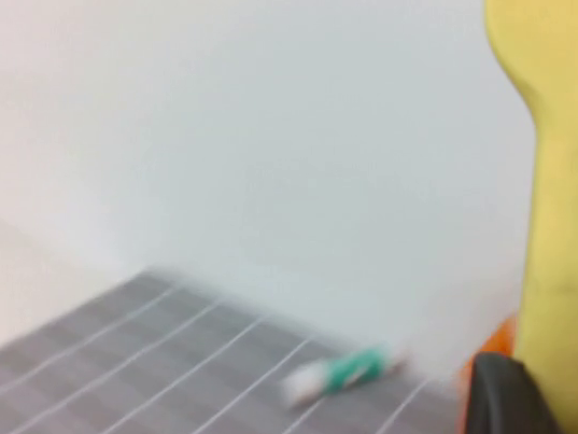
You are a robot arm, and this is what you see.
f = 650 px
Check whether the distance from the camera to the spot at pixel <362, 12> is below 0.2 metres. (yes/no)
No
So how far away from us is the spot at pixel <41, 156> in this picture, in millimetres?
692 millimetres
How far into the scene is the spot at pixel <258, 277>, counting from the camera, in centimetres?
55.0 centimetres
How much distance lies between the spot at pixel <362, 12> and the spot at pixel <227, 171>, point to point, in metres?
0.179 metres
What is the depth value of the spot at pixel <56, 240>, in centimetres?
73.3 centimetres
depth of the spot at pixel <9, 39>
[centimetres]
65.7 centimetres
